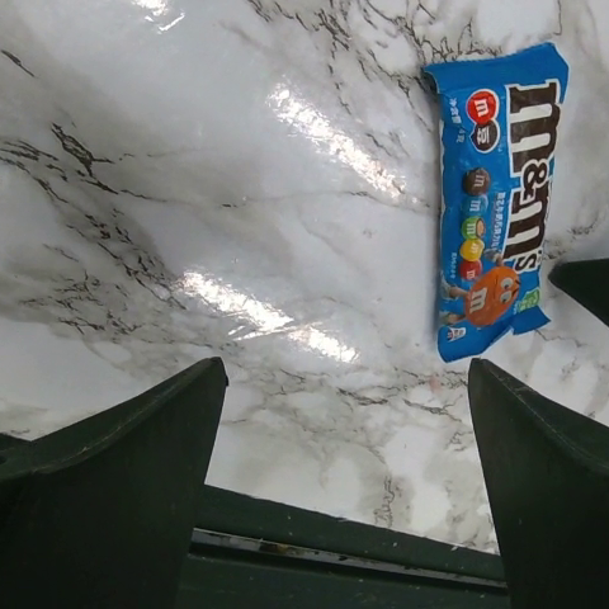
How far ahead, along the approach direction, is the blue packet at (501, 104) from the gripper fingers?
About 0.101 m.
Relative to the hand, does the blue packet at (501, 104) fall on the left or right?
Right.
